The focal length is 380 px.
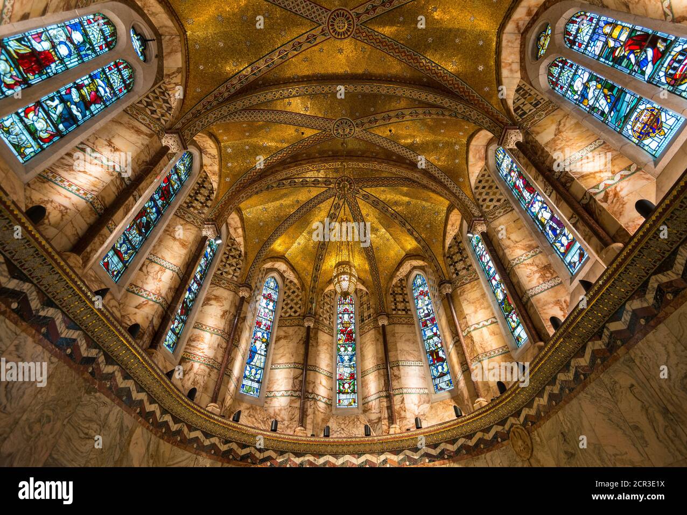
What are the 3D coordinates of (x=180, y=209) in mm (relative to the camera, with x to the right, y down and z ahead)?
(-4346, -1274, 10124)

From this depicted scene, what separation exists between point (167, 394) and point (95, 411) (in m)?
1.75

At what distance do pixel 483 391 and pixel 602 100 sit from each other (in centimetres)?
655

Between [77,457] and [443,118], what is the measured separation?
35.4 feet

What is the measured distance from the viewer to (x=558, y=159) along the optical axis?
745 centimetres

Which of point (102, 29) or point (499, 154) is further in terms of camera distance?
point (499, 154)

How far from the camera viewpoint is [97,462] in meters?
5.66

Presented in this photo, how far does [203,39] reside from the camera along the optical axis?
29.6 feet

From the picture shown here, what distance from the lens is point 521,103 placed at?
29.0 ft

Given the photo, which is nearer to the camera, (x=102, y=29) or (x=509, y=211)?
(x=102, y=29)

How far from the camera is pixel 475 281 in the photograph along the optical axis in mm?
10959

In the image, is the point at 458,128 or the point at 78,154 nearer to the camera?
the point at 78,154

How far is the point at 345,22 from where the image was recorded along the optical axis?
936cm

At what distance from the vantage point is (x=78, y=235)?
603cm

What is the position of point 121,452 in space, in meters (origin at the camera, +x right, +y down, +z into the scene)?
(-3.60, 3.17, 6.18)

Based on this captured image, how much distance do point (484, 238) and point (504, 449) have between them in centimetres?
498

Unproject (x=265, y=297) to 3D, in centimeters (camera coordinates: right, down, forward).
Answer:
(-264, 134, 1284)

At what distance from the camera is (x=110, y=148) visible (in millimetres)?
7257

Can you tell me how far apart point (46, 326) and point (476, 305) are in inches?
368

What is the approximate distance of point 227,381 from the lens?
9.59m

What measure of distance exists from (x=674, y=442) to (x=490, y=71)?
8.18 metres
